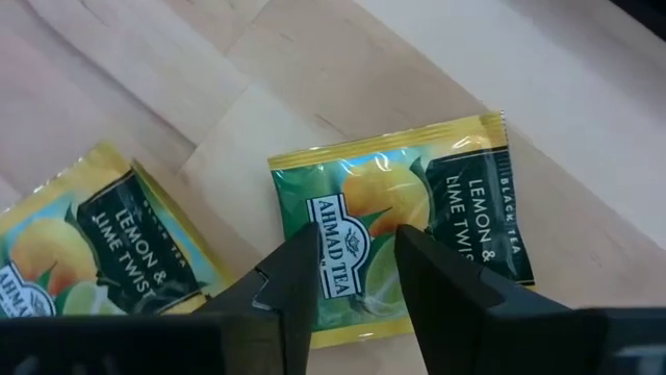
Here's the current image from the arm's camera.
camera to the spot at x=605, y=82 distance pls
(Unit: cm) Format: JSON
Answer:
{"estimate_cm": 8.8}
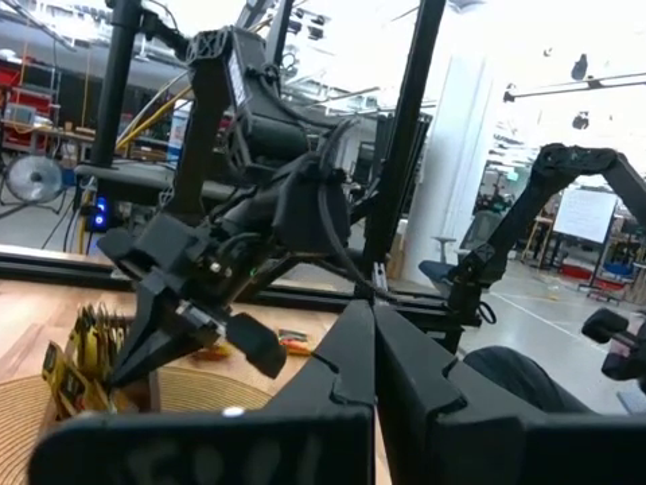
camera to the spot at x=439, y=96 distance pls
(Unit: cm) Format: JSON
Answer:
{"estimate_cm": 375.3}
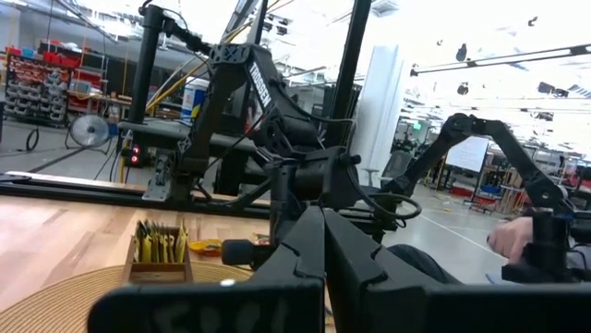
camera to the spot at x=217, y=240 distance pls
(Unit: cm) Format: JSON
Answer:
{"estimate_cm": 57.0}
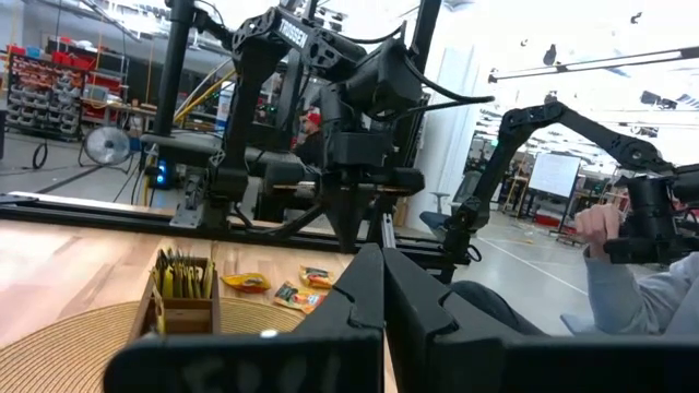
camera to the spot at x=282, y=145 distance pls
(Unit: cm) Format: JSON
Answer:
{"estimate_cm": 111.8}
